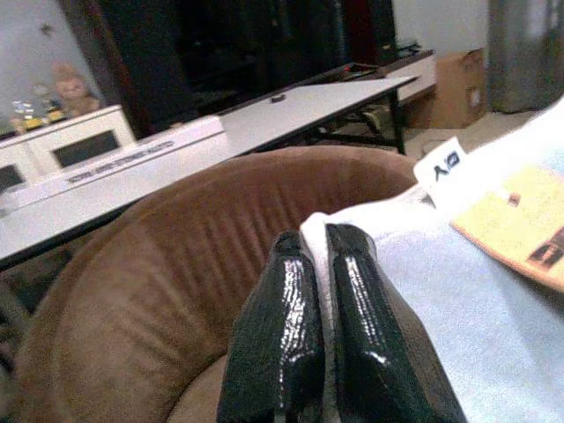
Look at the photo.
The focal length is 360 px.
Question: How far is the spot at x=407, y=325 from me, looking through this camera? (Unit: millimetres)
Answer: 65 mm.

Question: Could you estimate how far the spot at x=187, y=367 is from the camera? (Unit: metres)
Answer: 0.731 m.

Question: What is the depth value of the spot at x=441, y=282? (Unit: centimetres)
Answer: 11.3 cm.

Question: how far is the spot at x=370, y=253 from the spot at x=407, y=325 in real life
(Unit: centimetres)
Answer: 1.7 cm.

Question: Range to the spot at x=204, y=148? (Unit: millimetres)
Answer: 1107 mm.

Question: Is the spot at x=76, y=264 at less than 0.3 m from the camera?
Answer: No.

